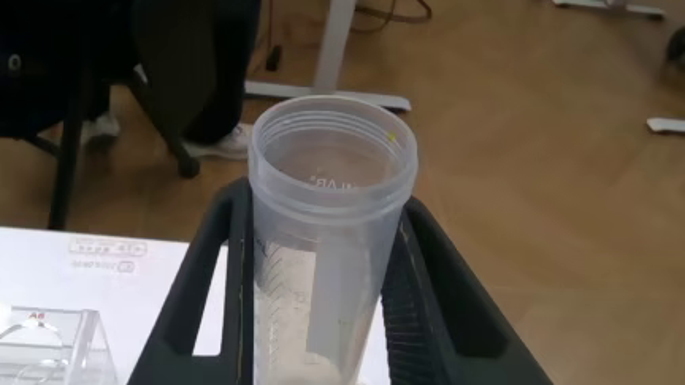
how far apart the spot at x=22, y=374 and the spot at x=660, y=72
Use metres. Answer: approx. 2.56 m
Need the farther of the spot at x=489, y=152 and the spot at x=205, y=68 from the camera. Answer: the spot at x=489, y=152
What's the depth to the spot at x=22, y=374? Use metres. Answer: approx. 0.19 m
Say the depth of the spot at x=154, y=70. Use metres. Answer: approx. 0.82 m
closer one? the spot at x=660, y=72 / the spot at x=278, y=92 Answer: the spot at x=278, y=92
